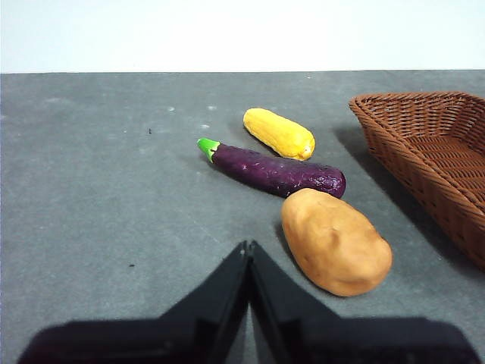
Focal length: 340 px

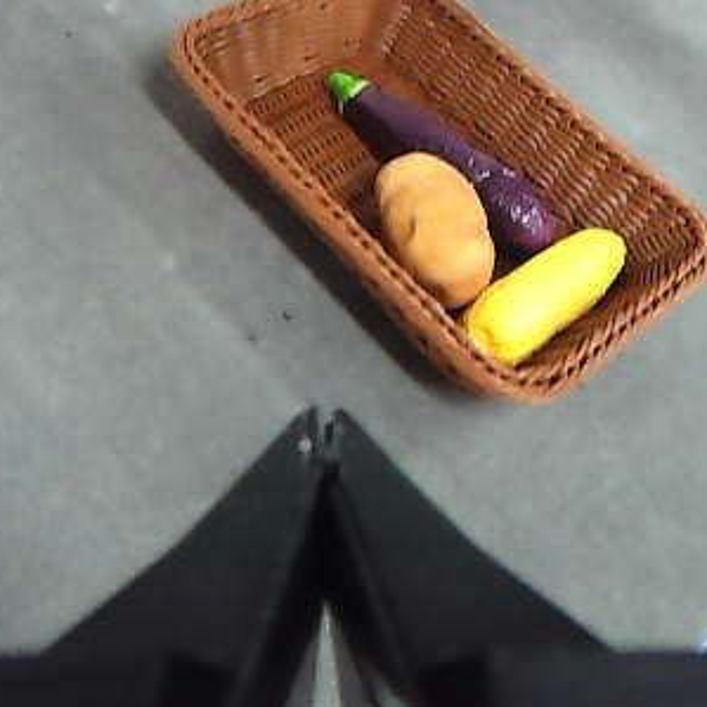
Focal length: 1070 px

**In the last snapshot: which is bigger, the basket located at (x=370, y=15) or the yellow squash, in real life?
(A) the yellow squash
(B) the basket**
B

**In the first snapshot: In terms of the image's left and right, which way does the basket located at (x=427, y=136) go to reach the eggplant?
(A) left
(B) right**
A

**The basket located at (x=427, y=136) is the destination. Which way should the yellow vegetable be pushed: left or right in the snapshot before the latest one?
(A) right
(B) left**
A

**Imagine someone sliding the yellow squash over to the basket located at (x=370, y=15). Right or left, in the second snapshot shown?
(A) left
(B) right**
A

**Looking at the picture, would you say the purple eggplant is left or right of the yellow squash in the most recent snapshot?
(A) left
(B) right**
A

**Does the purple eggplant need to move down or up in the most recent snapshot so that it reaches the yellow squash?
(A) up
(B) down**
B

